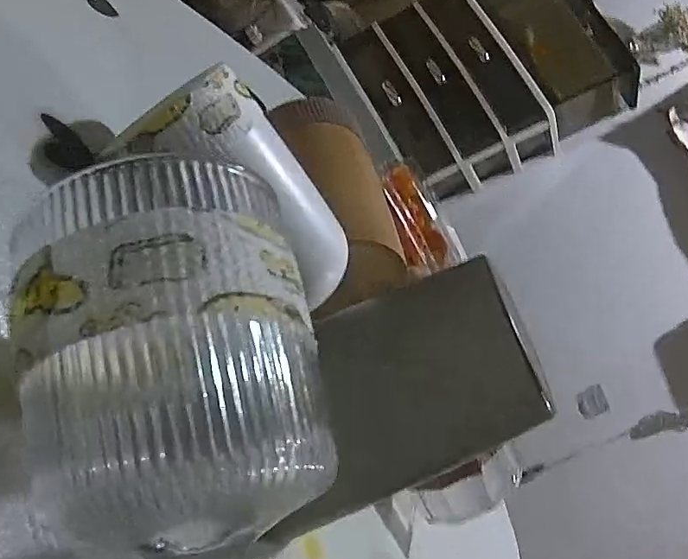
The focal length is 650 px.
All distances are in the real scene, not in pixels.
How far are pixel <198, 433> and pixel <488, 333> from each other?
around 11.4 centimeters

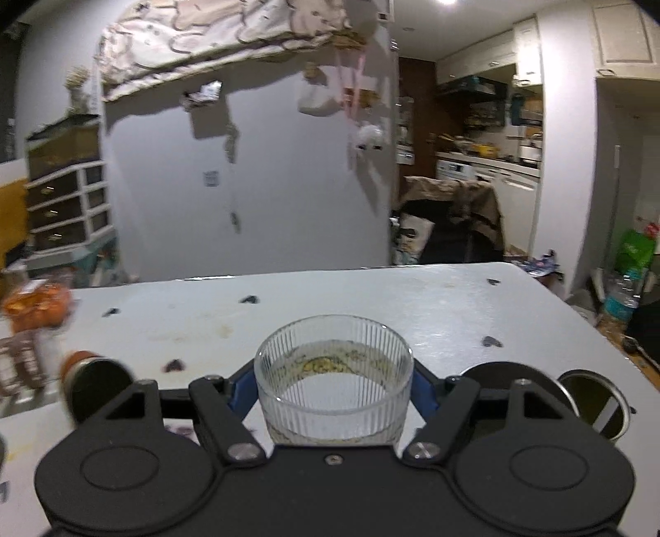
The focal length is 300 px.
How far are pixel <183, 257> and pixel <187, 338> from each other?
around 87.0 centimeters

